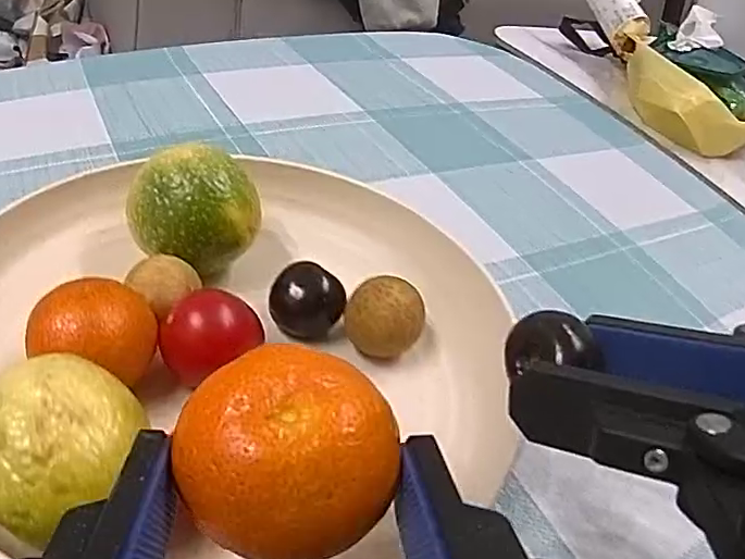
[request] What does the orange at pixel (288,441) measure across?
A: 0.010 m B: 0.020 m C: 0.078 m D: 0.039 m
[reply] D: 0.039 m
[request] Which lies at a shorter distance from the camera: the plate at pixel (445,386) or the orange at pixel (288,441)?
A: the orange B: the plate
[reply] A: the orange
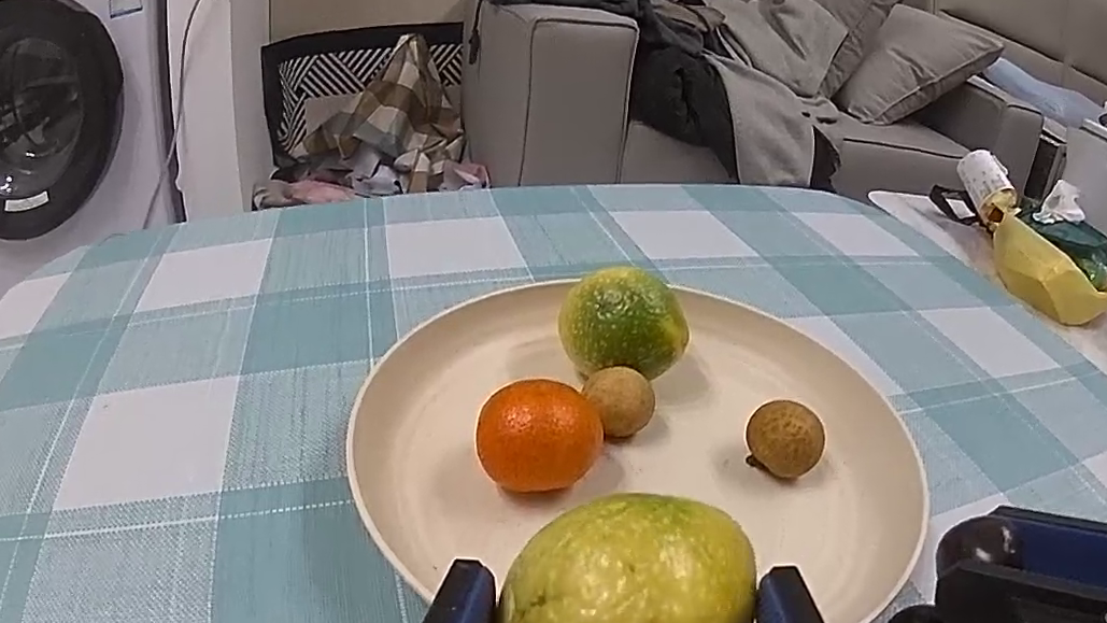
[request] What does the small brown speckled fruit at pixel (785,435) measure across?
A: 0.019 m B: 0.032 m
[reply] B: 0.032 m
